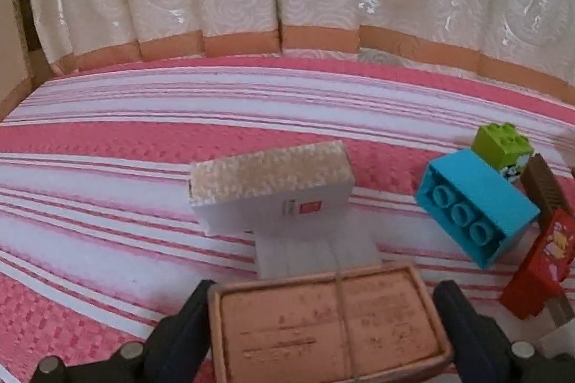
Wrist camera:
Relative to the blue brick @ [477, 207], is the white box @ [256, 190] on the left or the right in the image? left
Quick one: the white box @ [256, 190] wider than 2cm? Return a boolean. true
